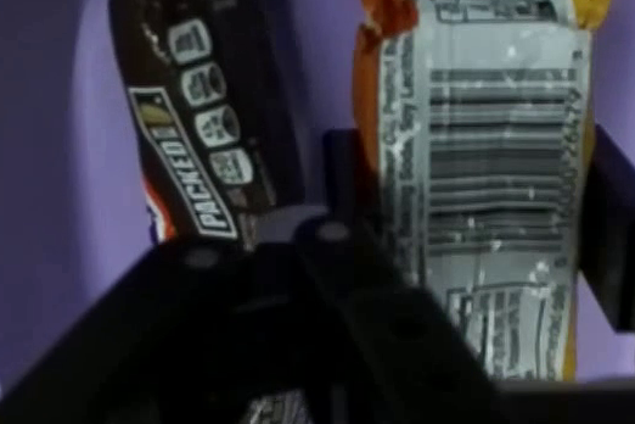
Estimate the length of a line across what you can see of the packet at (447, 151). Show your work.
Actual size ≈ 3.8 cm
Edges: (363, 152), (592, 150)
Size in pixels = sqrt((592 - 363)^2 + (152 - 150)^2) = 229 px
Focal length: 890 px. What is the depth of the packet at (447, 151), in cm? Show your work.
Distance = focal length * actual size / size in pixels = 890 * 3.8 / 229 = 14.8 cm
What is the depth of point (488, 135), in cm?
14.5
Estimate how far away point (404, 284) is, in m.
0.11
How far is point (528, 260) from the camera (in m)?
0.15
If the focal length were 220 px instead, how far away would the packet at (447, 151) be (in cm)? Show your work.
Distance = focal length * actual size / size in pixels = 220 * 3.8 / 229 = 3.7 cm
